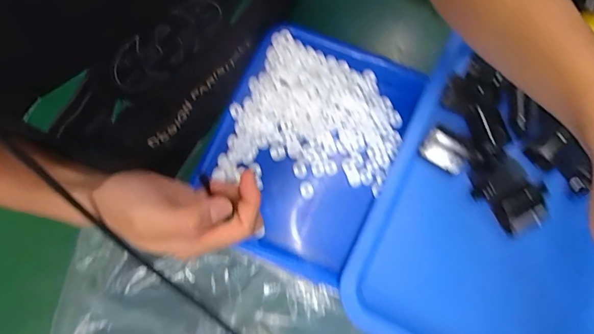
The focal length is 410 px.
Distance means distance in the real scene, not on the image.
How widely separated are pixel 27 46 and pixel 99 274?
0.24m

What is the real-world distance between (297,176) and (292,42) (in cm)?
15.2

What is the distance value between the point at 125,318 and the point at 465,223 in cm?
33.7

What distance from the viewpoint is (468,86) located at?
1.393ft

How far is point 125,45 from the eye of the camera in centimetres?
27.0

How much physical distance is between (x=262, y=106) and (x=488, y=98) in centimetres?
23.7

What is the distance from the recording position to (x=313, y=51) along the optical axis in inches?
17.82

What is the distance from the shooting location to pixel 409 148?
1.344 feet

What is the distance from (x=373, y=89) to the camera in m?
0.46

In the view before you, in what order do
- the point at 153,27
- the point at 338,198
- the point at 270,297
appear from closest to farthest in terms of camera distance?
the point at 153,27
the point at 270,297
the point at 338,198

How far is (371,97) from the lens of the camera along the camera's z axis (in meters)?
0.46

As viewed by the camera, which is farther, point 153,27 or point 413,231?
point 413,231

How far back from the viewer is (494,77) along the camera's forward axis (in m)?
0.42

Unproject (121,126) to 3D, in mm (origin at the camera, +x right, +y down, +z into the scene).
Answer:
(-146, -34, 337)

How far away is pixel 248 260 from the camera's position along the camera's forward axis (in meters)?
0.40

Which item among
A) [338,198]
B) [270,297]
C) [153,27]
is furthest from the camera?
[338,198]

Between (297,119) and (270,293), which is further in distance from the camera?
(297,119)

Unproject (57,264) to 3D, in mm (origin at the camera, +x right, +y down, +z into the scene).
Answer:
(-1087, 441, 1838)

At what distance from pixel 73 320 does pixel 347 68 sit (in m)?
0.38

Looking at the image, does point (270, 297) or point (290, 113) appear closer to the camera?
point (270, 297)

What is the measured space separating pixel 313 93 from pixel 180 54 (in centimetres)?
15.9

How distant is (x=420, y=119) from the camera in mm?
412

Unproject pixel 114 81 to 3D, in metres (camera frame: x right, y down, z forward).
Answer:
(-0.129, -0.060, 0.286)
